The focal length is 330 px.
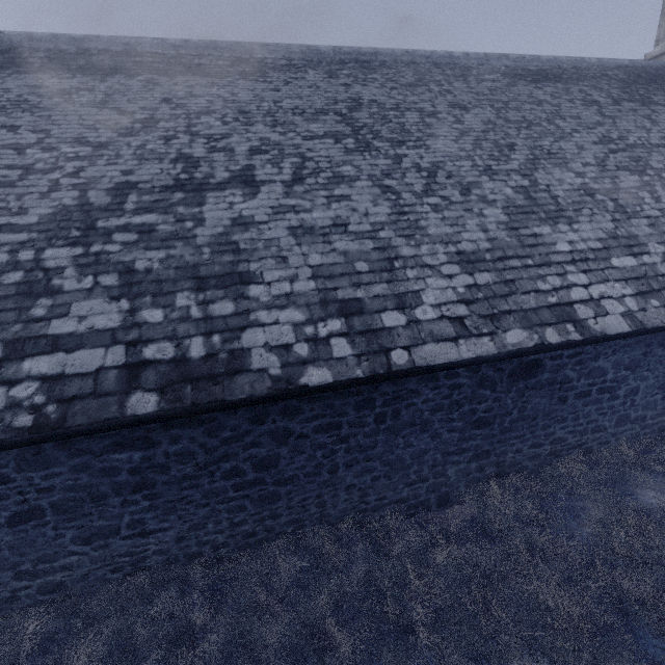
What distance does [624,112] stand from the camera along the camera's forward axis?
29.3 ft

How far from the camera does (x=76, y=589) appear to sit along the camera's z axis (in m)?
4.43

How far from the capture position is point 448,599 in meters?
4.03

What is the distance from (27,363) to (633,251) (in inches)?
380

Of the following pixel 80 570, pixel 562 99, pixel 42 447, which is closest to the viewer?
pixel 42 447

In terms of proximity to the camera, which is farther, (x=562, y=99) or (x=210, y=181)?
(x=562, y=99)

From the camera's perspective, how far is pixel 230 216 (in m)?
5.40

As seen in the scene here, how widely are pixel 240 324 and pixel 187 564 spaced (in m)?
3.53

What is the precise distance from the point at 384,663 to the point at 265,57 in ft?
38.6

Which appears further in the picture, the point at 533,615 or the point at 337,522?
the point at 337,522

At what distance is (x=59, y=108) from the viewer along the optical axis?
6484mm

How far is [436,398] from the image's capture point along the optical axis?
496 cm

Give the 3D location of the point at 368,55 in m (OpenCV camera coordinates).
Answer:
(0.96, -7.44, 8.93)

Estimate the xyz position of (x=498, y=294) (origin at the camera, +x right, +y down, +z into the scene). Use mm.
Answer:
(2640, -604, 5297)

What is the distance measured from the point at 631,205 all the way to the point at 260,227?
7624 mm

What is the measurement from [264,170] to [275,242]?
1820 mm

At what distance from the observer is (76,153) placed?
584 cm

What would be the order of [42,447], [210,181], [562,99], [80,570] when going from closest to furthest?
[42,447]
[80,570]
[210,181]
[562,99]

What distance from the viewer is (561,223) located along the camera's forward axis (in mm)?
6348

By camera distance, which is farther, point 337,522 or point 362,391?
point 337,522

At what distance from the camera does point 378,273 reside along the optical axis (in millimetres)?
5188

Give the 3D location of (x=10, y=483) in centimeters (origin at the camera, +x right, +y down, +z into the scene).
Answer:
(-368, 173, 380)

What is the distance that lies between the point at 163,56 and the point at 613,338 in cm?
1096
